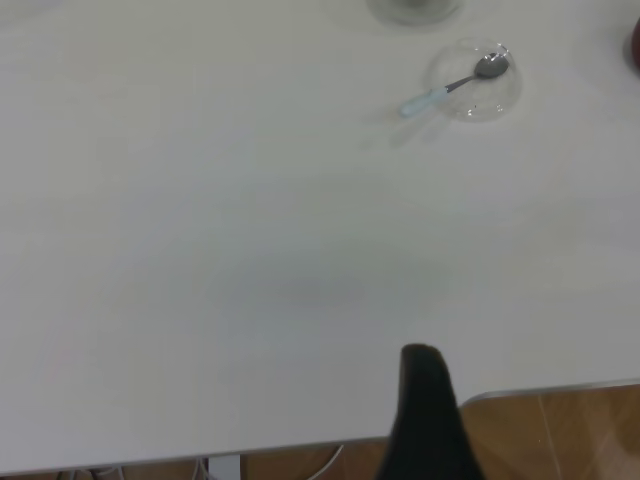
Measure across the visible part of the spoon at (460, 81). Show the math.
Physical size ≈ 11.8 cm
Endpoints: (399, 112), (506, 59)
Apparent size = sqrt((506 - 399)^2 + (112 - 59)^2) = 119 px
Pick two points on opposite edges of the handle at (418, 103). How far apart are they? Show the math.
Physical size ≈ 5.0 cm
Endpoints: (400, 113), (446, 89)
Apparent size = sqrt((446 - 400)^2 + (113 - 89)^2) = 52 px
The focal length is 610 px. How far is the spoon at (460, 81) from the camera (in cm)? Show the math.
Depth = focal length * physical size / apparent size = 610 * 11.8 / 119 = 60.5 cm
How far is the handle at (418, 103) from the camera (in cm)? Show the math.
Depth = focal length * physical size / apparent size = 610 * 5.0 / 52 = 58.7 cm
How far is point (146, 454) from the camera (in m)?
0.445
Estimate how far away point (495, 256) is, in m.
0.504
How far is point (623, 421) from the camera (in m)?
1.332
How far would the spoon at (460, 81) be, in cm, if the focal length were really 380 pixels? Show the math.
Depth = focal length * physical size / apparent size = 380 * 11.8 / 119 = 37.7 cm
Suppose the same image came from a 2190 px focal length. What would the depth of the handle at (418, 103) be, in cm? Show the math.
Depth = focal length * physical size / apparent size = 2190 * 5.0 / 52 = 210.6 cm
